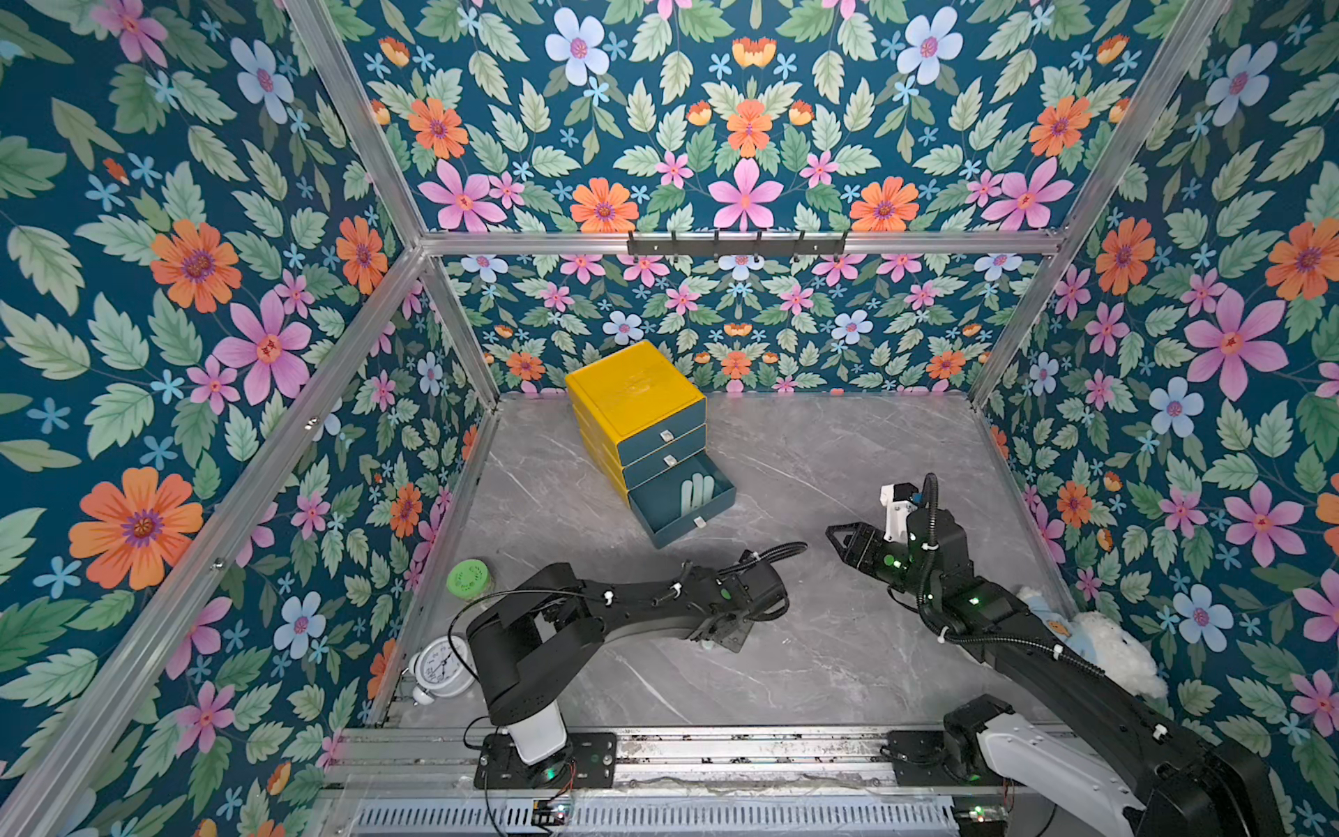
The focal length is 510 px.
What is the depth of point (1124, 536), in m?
0.850
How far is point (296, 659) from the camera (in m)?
0.702
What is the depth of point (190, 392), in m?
0.559
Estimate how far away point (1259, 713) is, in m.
0.640
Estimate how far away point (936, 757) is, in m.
0.748
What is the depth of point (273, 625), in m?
0.672
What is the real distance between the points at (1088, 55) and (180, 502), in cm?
129.3
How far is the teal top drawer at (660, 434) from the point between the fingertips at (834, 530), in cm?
33.7
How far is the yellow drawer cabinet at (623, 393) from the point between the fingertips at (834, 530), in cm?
44.3
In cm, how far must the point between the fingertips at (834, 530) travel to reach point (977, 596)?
25.2
